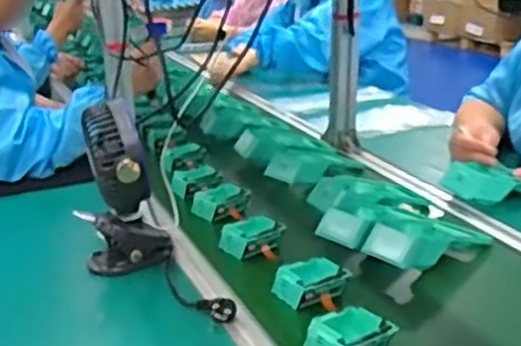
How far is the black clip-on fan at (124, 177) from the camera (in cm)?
101.5
